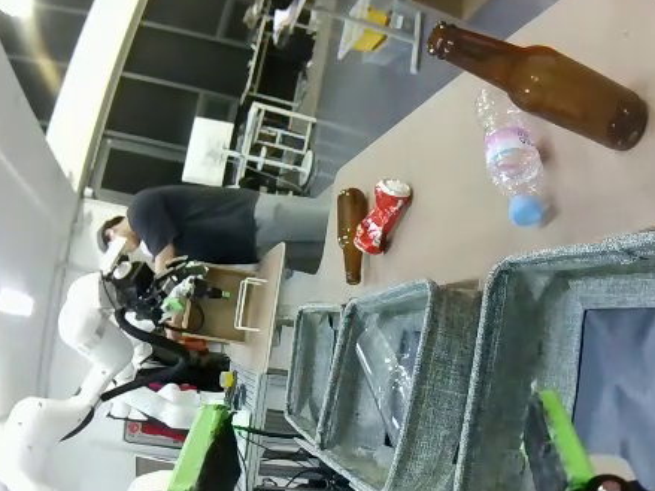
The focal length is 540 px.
How much farther into the scene does pixel (48, 272) lie than pixel (99, 282) in m? A rough figure will do.
4.0 m

How much farther into the scene does pixel (99, 85) lie than pixel (445, 399) in m? A rough figure will do.
5.1 m

How much farther into the scene does pixel (229, 57) lie than pixel (6, 242) in m? A rough figure will do.
2.6 m

